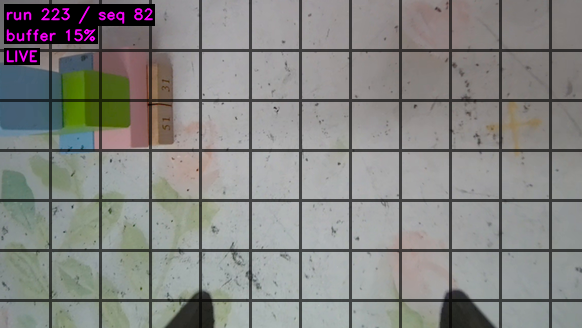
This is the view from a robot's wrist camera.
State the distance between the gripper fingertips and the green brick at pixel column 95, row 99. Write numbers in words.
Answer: seventeen centimetres
